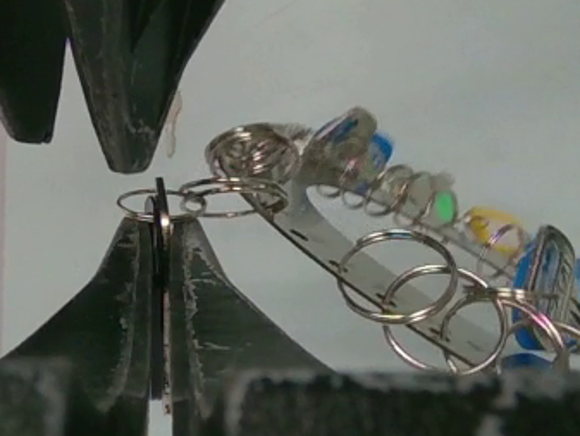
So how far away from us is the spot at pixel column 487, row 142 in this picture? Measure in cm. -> From the lens, the spot at pixel column 487, row 142 is about 40.2 centimeters away.
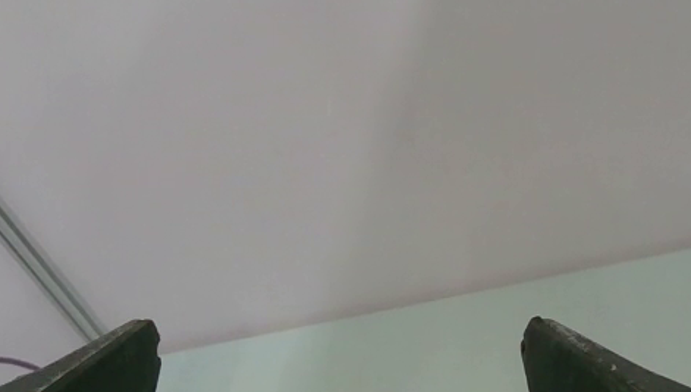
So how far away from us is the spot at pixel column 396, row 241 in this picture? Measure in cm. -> From the lens, the spot at pixel column 396, row 241 is about 80.9 centimeters away.
